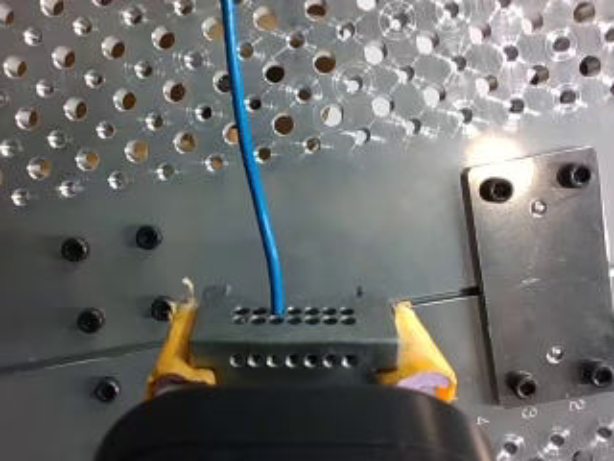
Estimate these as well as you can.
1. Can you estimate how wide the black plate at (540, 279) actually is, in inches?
About 1.9in.
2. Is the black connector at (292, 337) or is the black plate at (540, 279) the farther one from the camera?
The black plate.
